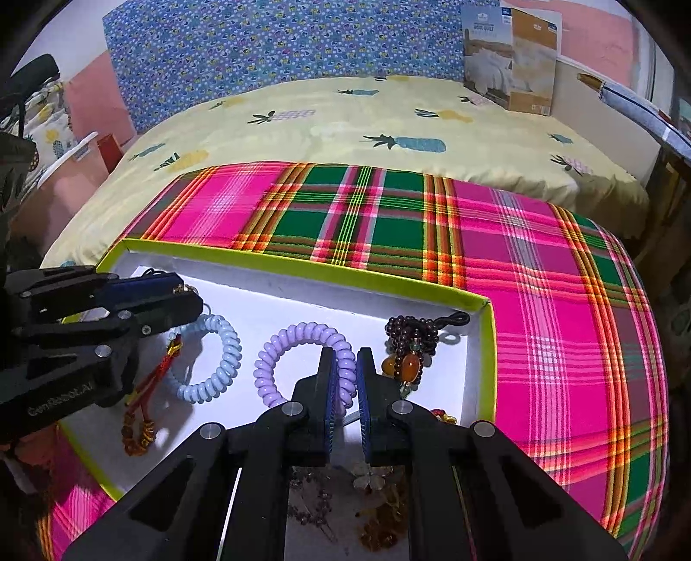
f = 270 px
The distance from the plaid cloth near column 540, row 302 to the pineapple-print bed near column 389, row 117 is 25.6 inches.
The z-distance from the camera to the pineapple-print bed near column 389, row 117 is 23.4 inches.
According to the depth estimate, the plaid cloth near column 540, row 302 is 5.7 inches from the camera.
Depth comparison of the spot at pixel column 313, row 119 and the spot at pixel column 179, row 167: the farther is the spot at pixel column 313, row 119.
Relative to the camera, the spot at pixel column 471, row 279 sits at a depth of 6.4 inches.
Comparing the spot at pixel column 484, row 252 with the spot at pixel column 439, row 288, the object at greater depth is the spot at pixel column 484, row 252.
